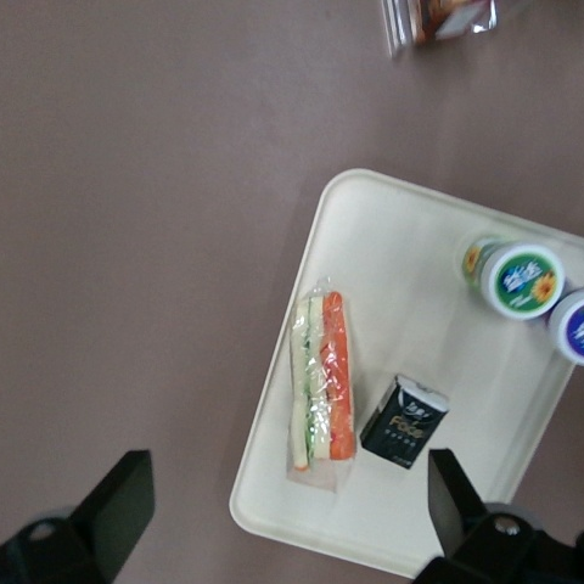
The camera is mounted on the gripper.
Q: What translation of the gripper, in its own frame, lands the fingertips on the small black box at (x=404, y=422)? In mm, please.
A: You'd move 81 mm to the right, 99 mm down and 261 mm forward.
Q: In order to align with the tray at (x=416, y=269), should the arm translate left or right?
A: Right.
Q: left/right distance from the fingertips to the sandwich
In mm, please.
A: About 7 mm to the right, I think.
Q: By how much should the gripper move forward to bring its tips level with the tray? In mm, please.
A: Close to 274 mm.
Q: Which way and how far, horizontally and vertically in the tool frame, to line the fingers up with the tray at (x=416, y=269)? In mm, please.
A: The alignment correction needed for the tray at (x=416, y=269) in the end effector's frame is 91 mm to the right and 40 mm up.
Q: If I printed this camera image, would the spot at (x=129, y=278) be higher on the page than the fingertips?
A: Yes.
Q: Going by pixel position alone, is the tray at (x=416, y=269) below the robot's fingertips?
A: No.
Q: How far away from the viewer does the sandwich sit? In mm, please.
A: Around 377 mm.
